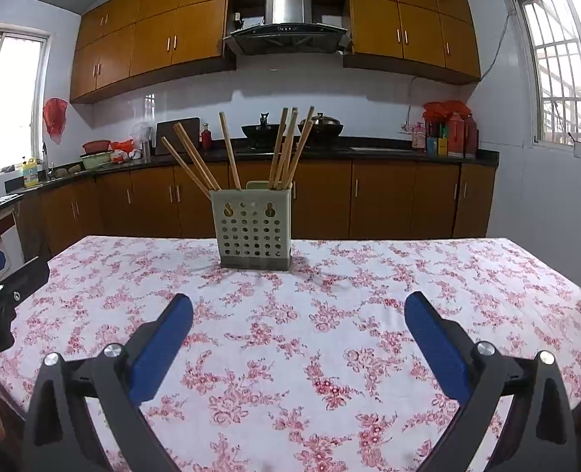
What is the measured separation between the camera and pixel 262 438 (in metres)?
0.165

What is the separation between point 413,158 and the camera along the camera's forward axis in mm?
1439

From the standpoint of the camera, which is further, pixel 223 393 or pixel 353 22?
pixel 353 22

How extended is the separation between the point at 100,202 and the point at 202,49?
1.369 meters

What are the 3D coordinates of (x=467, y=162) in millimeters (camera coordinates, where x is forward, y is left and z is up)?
(1415, -1222, 498)

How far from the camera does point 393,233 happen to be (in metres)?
1.621

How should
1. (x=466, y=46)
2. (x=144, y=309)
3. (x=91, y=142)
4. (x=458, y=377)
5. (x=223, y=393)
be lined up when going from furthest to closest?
(x=91, y=142)
(x=466, y=46)
(x=144, y=309)
(x=223, y=393)
(x=458, y=377)

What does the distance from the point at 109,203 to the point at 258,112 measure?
1372mm

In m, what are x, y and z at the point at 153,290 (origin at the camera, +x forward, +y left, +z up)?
(0.370, 0.224, -0.090)

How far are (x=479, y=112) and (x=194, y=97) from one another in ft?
7.904

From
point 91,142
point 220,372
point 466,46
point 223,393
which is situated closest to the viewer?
point 223,393

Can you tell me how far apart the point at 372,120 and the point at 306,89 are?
59.1 cm

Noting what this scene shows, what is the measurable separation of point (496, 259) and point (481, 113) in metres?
1.829

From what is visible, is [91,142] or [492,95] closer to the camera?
[492,95]

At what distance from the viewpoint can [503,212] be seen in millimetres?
1386

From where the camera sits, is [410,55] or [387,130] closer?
[410,55]

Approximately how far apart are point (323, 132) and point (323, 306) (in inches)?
58.57

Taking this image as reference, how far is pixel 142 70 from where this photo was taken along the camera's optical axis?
141.5 centimetres

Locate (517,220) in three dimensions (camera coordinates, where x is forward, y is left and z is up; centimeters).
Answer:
(124.1, -155.0, 8.5)

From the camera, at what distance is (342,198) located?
5.071 ft

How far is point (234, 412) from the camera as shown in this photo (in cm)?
18.8

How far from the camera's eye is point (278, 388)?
0.715ft

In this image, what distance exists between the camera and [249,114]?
1.886m
